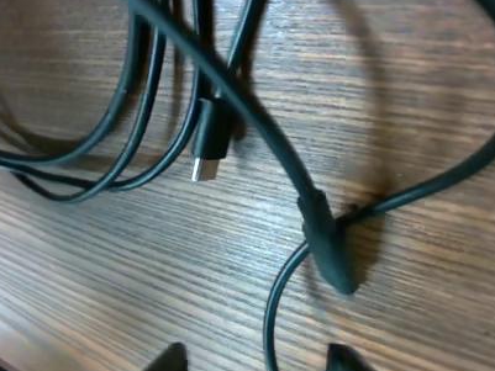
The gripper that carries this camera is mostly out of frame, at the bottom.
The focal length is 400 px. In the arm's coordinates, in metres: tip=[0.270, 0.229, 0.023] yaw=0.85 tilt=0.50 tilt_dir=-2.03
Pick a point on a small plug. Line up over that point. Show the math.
Small plug: pixel (212, 134)
Spot straight below the gripper: (318, 275)
Gap right in the image ≈ -0.029 m
Gap up in the image ≈ 0.042 m
Image right, in the arm's axes = (cos(yaw), sin(yaw)) = (cos(0.85), sin(0.85)) = (0.660, 0.751)
Image up, in the arm's axes = (-sin(yaw), cos(yaw)) = (-0.751, 0.660)
Move = gap right · image right + gap up · image up = -0.029 · (0.660, 0.751) + 0.042 · (-0.751, 0.660) = (-0.051, 0.006) m
New position = tip + move = (0.270, 0.229) + (-0.051, 0.006) = (0.219, 0.235) m
Length of the move = √((-0.051)² + 0.006²) = 0.051 m
Lined up before the move (within 0.02 m)? 0.051 ≥ 0.02, so no
